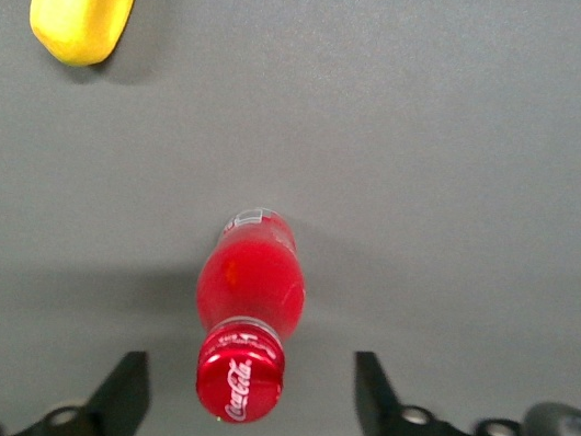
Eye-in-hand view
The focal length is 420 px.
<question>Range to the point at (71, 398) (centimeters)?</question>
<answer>31.3 cm.</answer>
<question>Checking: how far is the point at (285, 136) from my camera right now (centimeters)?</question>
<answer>29.2 cm.</answer>
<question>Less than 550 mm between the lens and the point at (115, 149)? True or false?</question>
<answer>True.</answer>
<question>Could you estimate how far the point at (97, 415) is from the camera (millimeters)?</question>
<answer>105 mm.</answer>
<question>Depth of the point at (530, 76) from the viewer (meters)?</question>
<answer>0.298 m.</answer>
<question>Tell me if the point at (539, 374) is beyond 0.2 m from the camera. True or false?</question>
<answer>True.</answer>
